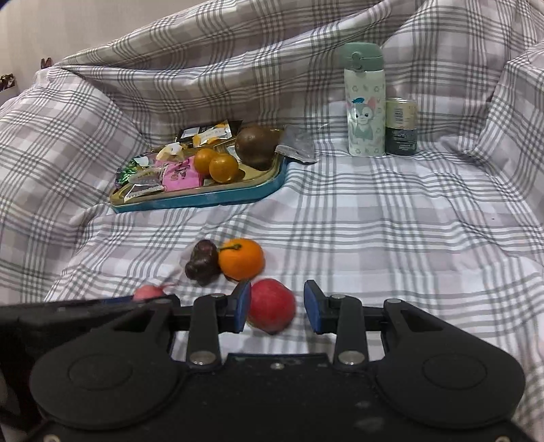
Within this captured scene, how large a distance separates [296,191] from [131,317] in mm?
270

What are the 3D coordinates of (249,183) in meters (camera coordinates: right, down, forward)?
(-0.037, -0.052, 0.315)

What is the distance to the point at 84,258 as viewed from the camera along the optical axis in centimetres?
28.3

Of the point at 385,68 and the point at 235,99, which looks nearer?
the point at 385,68

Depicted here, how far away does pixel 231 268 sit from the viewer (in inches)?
8.81

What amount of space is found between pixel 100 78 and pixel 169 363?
599 mm

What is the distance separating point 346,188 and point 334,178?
29 mm

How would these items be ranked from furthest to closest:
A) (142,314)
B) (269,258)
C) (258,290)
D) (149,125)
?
(149,125), (269,258), (258,290), (142,314)

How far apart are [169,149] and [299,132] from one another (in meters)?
0.236

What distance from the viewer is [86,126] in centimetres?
37.4

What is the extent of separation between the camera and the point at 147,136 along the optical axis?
0.488 metres

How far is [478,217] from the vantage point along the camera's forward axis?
0.236 metres

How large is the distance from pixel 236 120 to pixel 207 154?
18.6 centimetres

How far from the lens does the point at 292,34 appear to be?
34.9 centimetres

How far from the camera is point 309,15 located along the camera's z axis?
1.056 ft

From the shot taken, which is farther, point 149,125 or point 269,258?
point 149,125

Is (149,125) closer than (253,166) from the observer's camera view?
No

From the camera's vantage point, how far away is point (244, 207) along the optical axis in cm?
32.6

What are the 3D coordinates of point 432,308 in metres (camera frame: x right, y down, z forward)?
(0.128, 0.070, 0.175)

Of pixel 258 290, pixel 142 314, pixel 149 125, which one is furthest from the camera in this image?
pixel 149 125

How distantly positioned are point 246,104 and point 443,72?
0.360m

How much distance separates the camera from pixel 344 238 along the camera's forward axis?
0.837ft

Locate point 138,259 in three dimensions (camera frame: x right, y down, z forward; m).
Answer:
(-0.173, 0.043, 0.277)
